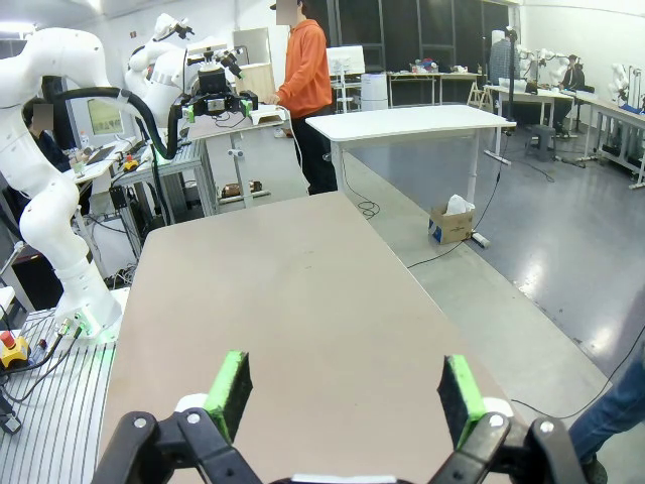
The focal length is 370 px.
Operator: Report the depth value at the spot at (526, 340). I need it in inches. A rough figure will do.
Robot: 66
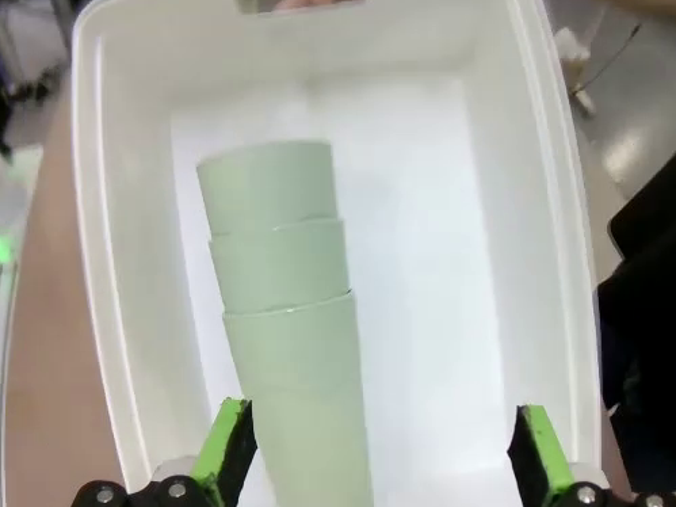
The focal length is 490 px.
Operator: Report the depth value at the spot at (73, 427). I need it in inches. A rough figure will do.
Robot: 16
